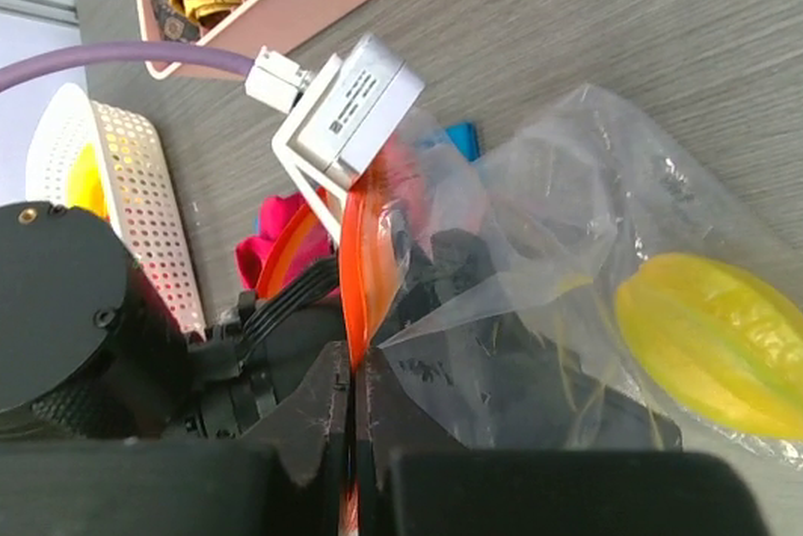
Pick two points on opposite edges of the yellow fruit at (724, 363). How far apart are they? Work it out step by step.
Real size ≈ 6.3 cm
Edge pixels: (695, 411), (772, 288)
Apparent size = √((772 - 695)² + (411 - 288)²) = 145 px
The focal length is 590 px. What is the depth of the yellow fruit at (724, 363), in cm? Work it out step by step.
Distance from the camera = focal length · real size / apparent size = 590 · 6.3 / 145 = 25.6 cm
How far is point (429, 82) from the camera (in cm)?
38.8
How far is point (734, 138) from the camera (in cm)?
26.9
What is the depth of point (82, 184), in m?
0.659
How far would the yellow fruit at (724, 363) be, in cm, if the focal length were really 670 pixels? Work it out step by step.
Distance from the camera = focal length · real size / apparent size = 670 · 6.3 / 145 = 29.1 cm
